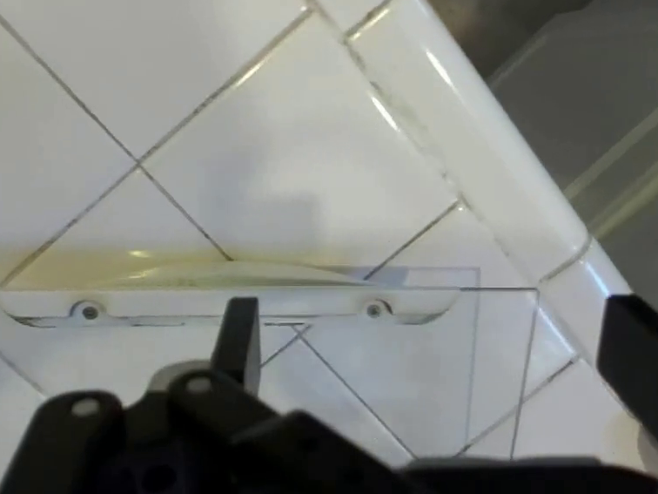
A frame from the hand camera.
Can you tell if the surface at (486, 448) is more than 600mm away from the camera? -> no
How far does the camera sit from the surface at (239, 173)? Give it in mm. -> 288
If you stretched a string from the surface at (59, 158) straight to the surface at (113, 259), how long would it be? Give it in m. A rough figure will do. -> 0.05
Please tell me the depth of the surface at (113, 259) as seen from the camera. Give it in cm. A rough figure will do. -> 29
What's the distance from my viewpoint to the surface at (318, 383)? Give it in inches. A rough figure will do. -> 13
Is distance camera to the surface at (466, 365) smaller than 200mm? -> no
